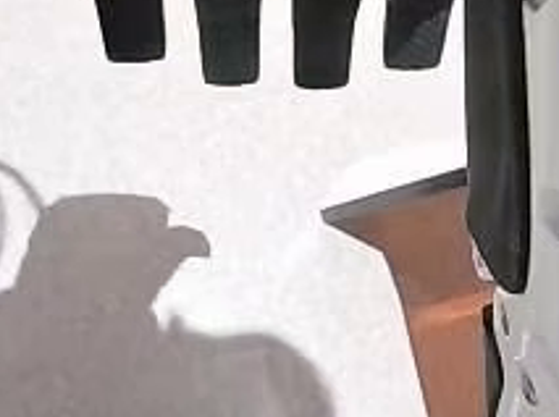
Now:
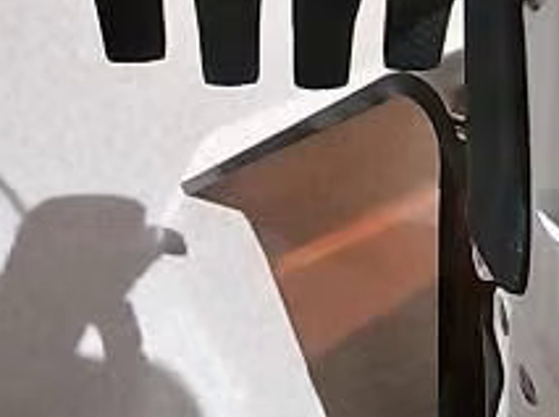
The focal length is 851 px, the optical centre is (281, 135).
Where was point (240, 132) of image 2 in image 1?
[389, 168]
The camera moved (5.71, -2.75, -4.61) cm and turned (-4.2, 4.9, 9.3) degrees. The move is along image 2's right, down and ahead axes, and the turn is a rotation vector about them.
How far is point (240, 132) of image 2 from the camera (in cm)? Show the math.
Match in image 1: (389, 168)
Lens distortion: small
Without the rotation = (389, 168) rotated by (4.2, -4.9, -9.3) degrees = (315, 94)
Disparity in x = 315 - 240 = 75 px
Pixels from centre = 315 - 281 = 34 px
Depth = (focal length * move right - pixels from centre * move ahead) / disparity = (851 * 5.71 - 34 * (-4.61)) / 75 = (4859.21 - (-156.74)) / 75 = 5015.95 / 75 = 66.9 cm
